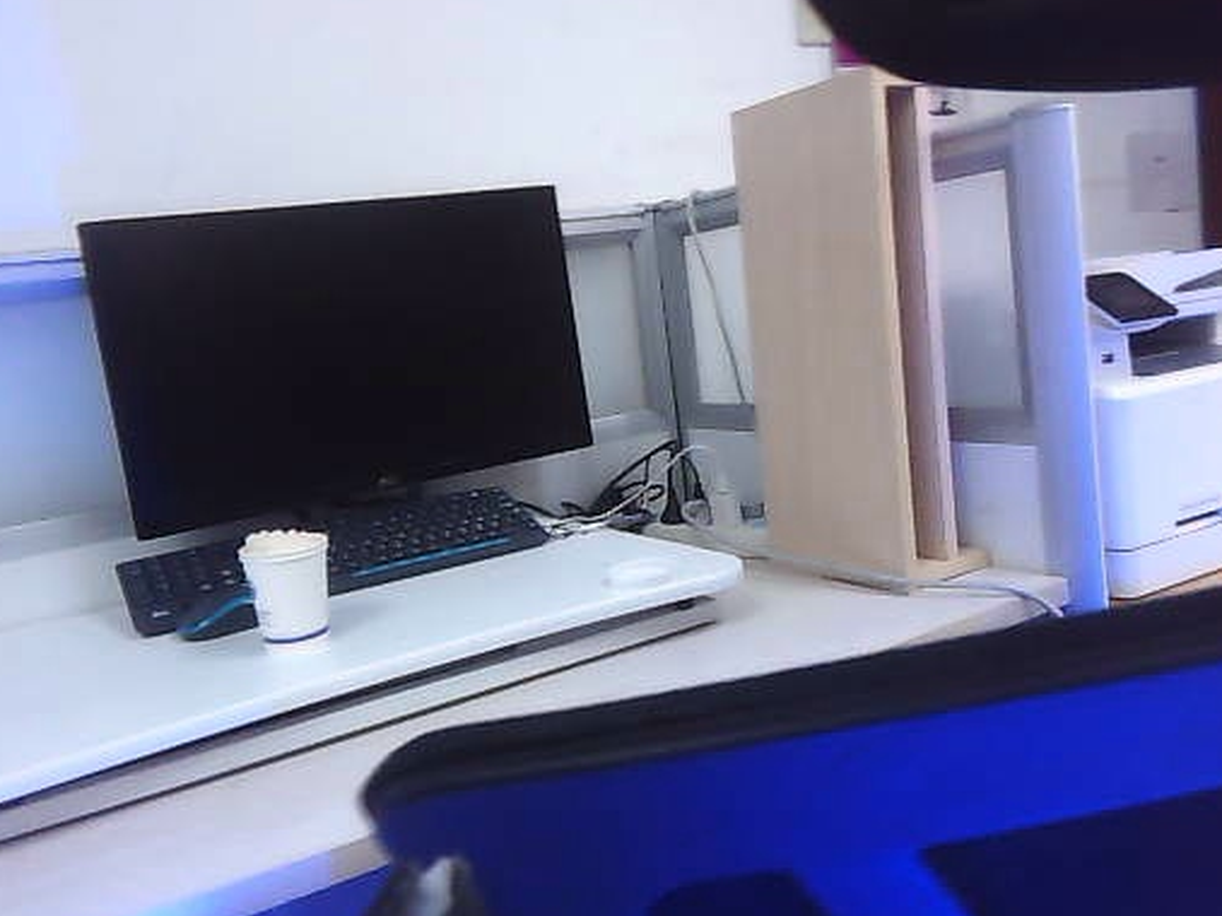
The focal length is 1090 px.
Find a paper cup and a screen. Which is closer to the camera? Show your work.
Paper cup: at (288, 584), depth ~ 90.5 cm
Screen: at (343, 348), depth ~ 119.8 cm
Comparison: 90.5 < 119.8
Closer: paper cup
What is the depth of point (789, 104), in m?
1.091
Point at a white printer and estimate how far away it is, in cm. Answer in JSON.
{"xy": [1196, 456], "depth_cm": 106.7}
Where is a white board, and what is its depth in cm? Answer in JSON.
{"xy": [68, 697], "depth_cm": 86.1}
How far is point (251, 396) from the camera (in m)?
1.156
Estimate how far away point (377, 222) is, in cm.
121.0
